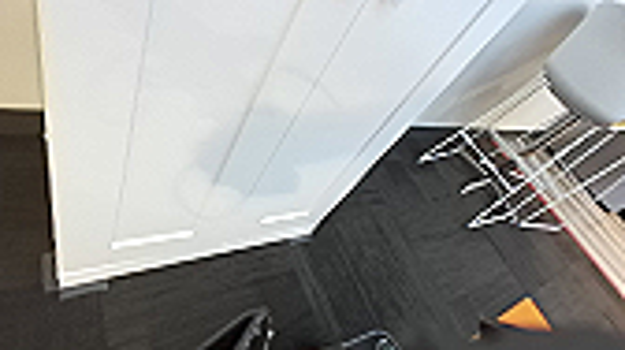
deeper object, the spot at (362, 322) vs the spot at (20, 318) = spot at (362, 322)
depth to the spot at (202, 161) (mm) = 674
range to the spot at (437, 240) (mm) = 1664
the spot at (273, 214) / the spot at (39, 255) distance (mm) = 620
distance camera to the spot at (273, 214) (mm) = 1023
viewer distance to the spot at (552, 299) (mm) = 1782
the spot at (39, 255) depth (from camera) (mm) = 856
